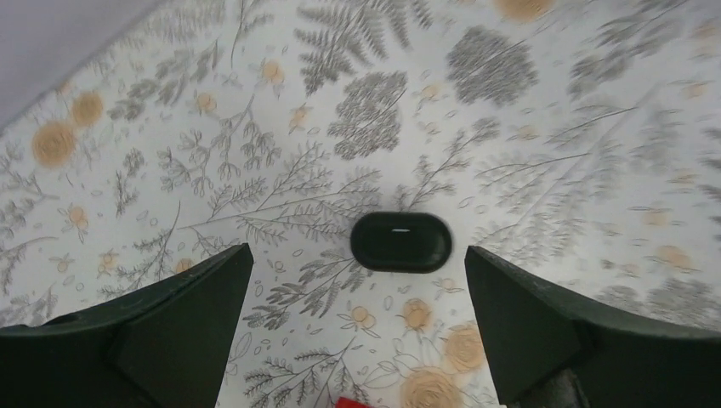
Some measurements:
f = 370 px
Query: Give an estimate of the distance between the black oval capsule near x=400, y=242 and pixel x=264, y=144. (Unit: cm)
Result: 12.7cm.
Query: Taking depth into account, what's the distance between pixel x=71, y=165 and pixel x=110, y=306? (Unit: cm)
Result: 28.7cm.
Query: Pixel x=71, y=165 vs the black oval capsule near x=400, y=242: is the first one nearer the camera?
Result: No.
